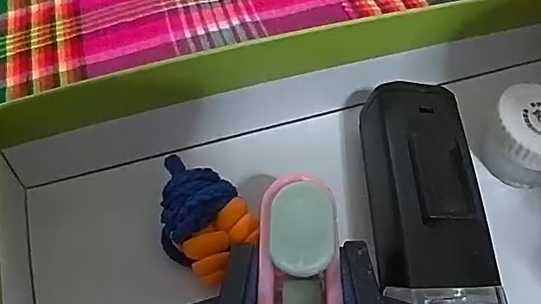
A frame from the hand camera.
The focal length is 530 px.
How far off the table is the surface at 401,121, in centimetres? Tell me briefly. It's 2.0 cm up.
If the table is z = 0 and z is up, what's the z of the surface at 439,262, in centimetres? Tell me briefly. It's 2.0 cm up.
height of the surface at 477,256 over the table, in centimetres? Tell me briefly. Its height is 2.0 cm.
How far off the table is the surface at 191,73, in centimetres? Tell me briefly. Its height is 3.1 cm.
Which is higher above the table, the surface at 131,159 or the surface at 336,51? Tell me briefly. It's the surface at 336,51.
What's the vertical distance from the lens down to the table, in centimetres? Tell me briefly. It's 12.5 cm up.
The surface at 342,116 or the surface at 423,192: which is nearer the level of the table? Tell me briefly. The surface at 342,116 is lower.
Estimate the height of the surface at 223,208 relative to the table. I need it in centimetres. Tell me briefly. Its height is 1.5 cm.
